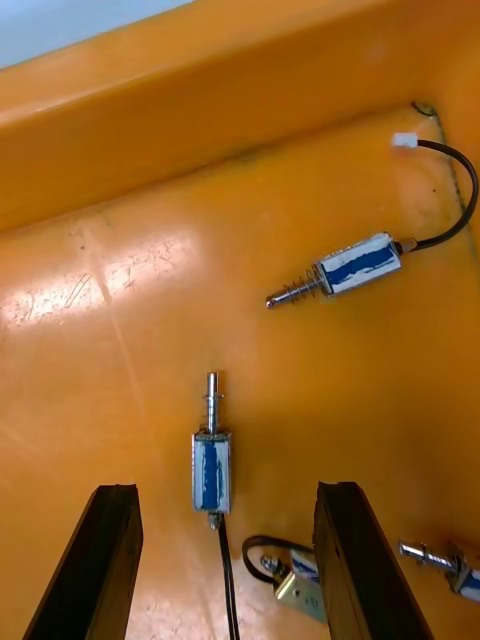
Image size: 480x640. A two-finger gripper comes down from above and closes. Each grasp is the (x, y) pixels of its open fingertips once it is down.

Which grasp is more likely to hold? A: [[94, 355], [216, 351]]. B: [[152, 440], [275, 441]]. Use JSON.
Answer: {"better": "B", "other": "misses"}

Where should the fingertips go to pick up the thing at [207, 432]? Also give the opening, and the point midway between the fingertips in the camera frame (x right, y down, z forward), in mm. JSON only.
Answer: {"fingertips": [[169, 433], [258, 435]], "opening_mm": 37, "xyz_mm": [-7, 52, 164]}

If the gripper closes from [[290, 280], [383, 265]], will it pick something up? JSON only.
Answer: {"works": false, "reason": "too_narrow"}

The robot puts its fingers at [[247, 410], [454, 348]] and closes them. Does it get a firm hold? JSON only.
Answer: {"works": false, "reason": "misses"}

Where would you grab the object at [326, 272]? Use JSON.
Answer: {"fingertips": [[319, 229], [354, 316]]}

